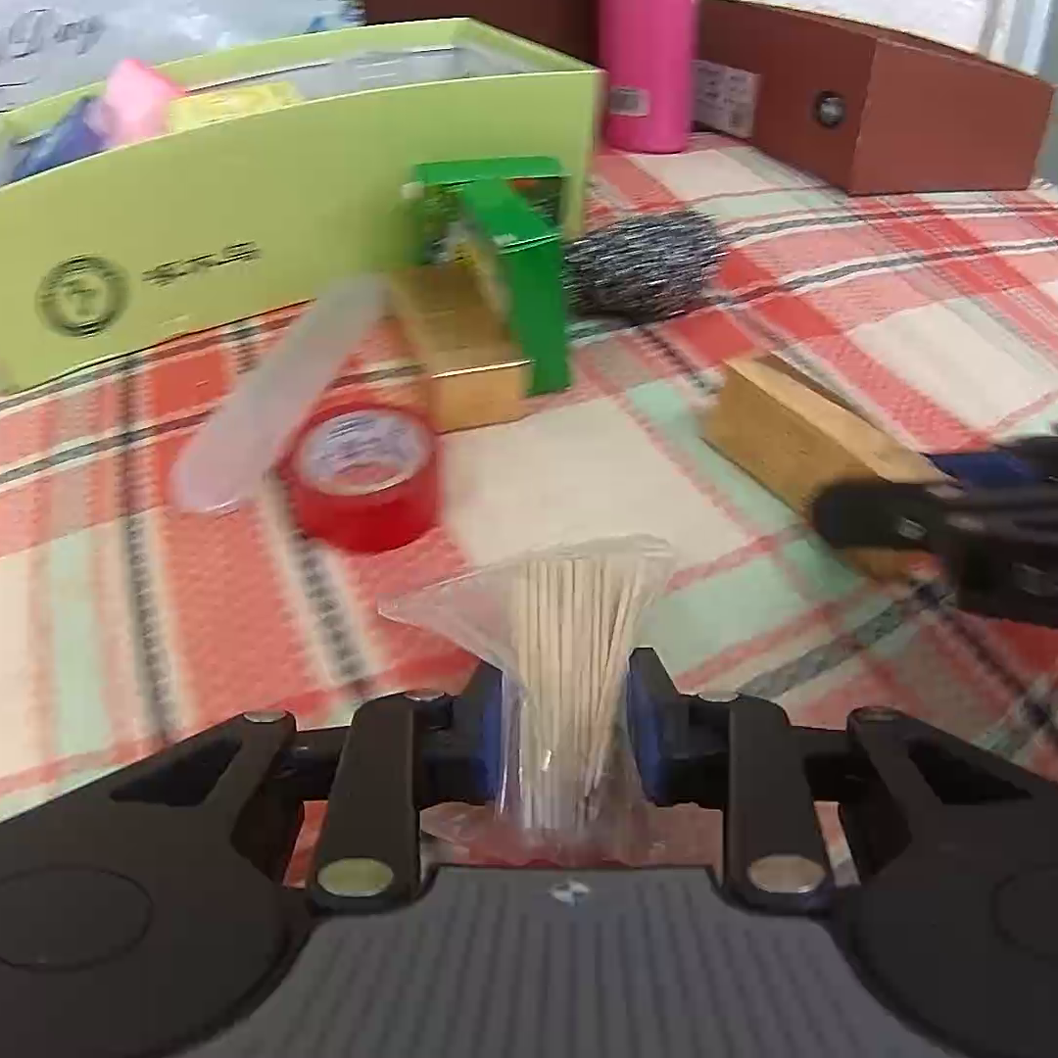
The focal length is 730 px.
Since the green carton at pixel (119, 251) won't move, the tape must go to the left in the image to meet it.
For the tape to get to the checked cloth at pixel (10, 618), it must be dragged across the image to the left.
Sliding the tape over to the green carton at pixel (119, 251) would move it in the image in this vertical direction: up.
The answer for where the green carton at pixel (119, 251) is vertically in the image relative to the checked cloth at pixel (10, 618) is up.
